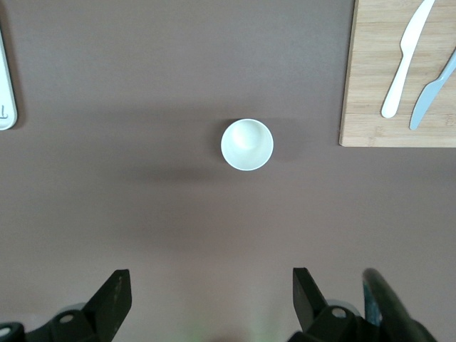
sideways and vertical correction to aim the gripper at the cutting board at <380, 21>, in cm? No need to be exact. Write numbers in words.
Right twenty-four centimetres, up twenty-five centimetres
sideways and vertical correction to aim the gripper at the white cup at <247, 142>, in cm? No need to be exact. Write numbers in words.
Right four centimetres, up seven centimetres
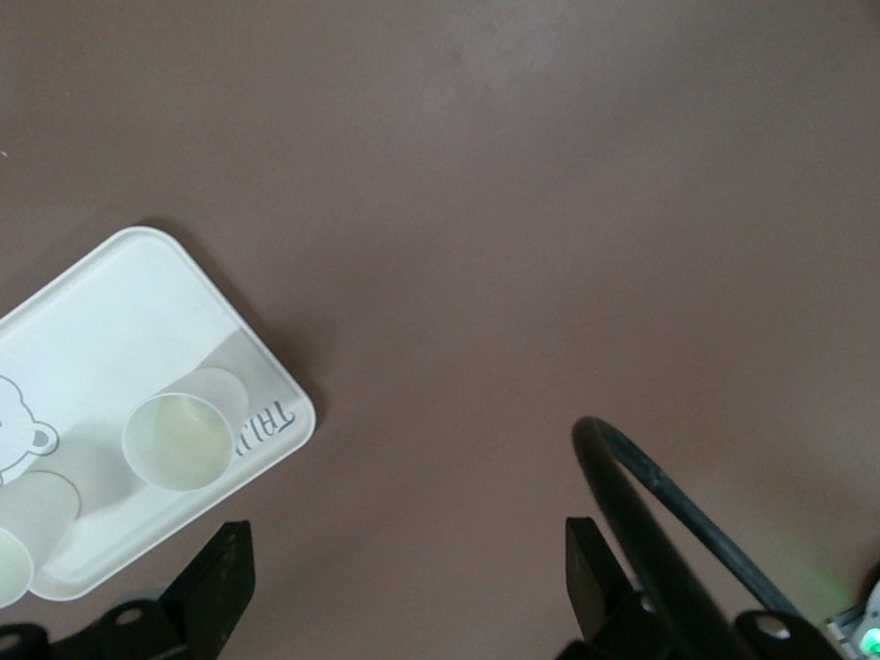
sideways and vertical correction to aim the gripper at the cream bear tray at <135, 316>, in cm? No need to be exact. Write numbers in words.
Left twenty-three centimetres, up four centimetres
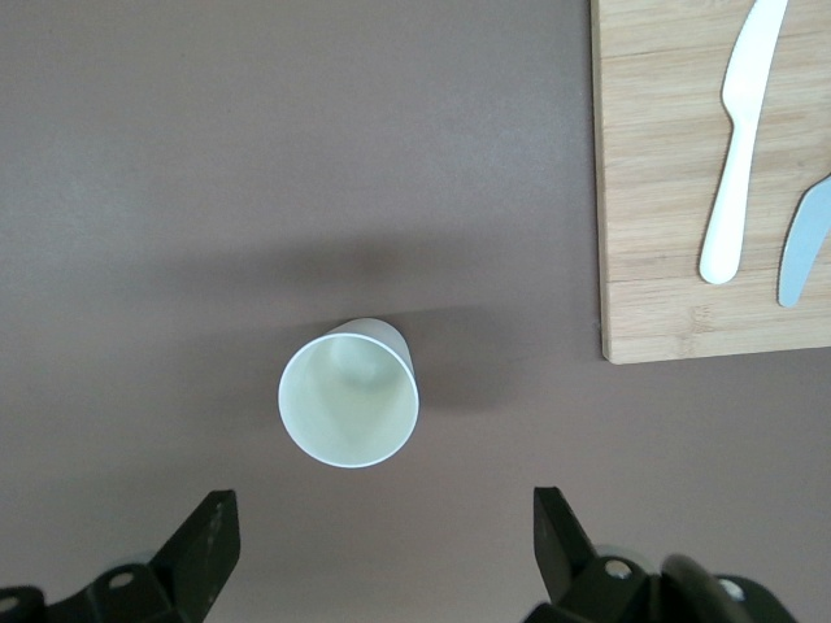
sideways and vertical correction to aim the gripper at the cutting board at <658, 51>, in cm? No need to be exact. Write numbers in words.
Right fifteen centimetres, up nineteen centimetres
